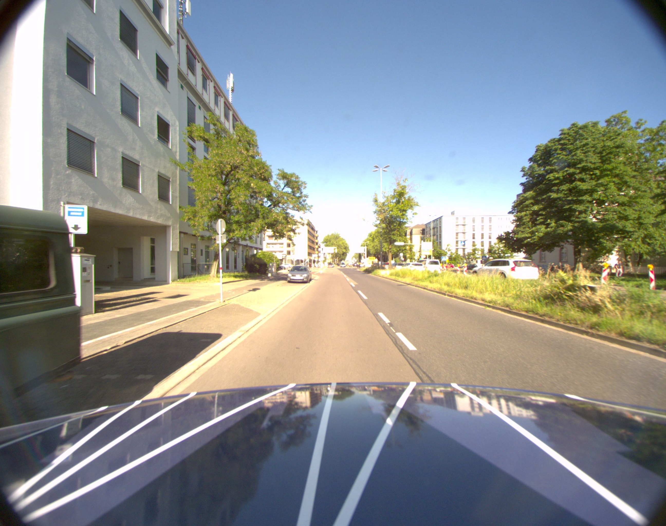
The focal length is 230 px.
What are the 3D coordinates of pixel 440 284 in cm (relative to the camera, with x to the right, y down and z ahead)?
(564, 101, 1240)

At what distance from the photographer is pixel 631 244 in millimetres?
24138

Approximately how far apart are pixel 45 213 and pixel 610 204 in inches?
1875

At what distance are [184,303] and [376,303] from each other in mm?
7775

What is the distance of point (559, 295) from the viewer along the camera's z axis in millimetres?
5835

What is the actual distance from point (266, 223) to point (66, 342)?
12.8 meters

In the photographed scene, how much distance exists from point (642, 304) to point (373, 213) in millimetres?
24317

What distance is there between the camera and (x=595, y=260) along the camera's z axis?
109 ft

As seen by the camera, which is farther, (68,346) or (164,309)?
(164,309)

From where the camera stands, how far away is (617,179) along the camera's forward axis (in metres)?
24.4

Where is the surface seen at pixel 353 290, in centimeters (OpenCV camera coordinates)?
(120, 152, 1448)

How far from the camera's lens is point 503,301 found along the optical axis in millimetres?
7712

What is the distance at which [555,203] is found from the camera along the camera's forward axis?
2606cm

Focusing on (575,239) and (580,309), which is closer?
(580,309)

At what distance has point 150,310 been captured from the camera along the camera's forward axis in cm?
810

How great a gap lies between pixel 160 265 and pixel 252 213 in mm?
7055

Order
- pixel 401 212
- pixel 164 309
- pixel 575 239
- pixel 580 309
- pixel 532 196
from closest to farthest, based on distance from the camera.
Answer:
pixel 580 309 → pixel 164 309 → pixel 401 212 → pixel 575 239 → pixel 532 196

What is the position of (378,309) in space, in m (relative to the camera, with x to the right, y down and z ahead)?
(1.58, 1.55, 8.37)

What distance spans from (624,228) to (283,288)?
32.2m

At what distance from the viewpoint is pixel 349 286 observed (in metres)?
16.7

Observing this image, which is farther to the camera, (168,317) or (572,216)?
(572,216)

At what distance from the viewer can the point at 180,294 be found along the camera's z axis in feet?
38.9

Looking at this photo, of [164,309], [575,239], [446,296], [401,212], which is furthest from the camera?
[575,239]
